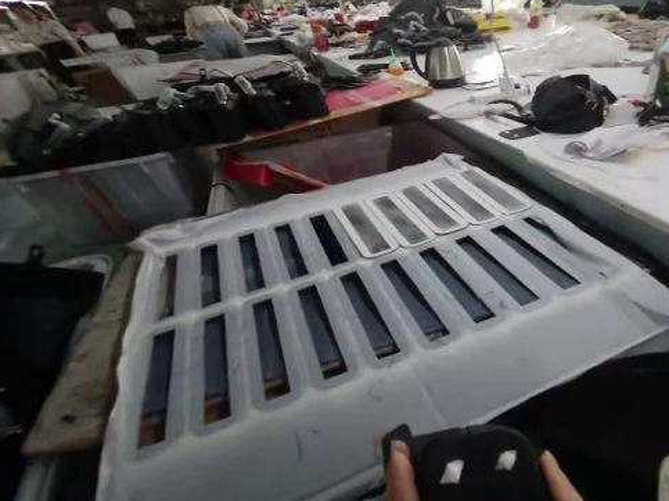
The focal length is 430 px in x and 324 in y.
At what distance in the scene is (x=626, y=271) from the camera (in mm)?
615

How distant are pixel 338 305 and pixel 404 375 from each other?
0.624 feet

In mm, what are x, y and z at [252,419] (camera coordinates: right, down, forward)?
(-89, 269, 620)

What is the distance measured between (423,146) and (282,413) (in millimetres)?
1238

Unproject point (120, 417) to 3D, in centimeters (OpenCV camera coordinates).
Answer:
(-25.6, 27.2, 67.8)

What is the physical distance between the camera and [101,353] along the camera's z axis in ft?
2.738

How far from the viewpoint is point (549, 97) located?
891 millimetres

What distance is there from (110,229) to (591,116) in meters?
1.543

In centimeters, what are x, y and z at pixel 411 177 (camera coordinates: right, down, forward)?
(19.0, -23.6, 101.4)

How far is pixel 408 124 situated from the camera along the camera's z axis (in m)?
1.525

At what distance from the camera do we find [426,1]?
7.227ft

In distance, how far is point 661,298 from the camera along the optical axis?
556 millimetres

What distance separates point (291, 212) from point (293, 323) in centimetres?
38.3

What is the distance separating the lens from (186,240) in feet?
3.313

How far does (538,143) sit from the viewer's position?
0.856 m

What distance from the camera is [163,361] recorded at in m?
0.751
